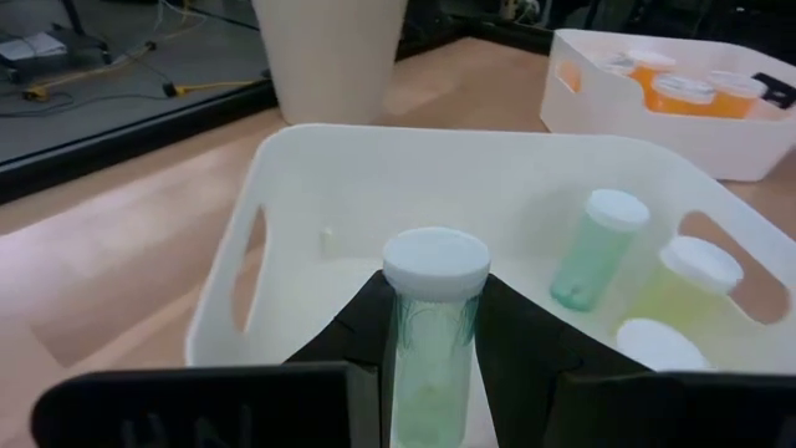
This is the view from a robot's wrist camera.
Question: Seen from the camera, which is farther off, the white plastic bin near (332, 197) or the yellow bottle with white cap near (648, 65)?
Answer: the yellow bottle with white cap

